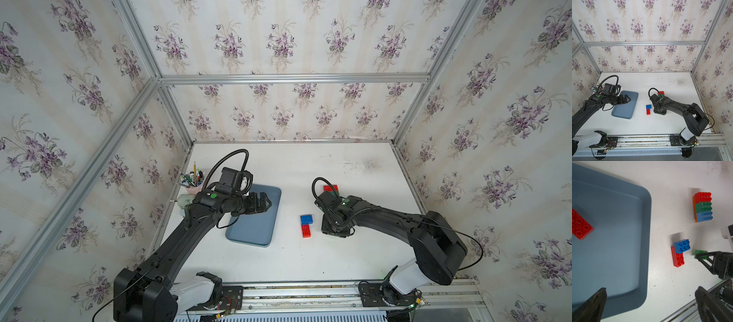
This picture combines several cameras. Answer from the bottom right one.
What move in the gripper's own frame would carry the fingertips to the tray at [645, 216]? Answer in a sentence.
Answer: In the tool frame, the tray at [645, 216] is offset from the fingertips by 2 centimetres left, 3 centimetres up and 18 centimetres forward.
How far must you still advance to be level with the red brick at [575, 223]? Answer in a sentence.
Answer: Counting only the direction the gripper points, the red brick at [575, 223] is ahead of the jaw tips by 11 centimetres.
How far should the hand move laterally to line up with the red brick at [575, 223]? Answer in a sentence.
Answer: The side-to-side move that centers the gripper on the red brick at [575, 223] is 15 centimetres left.
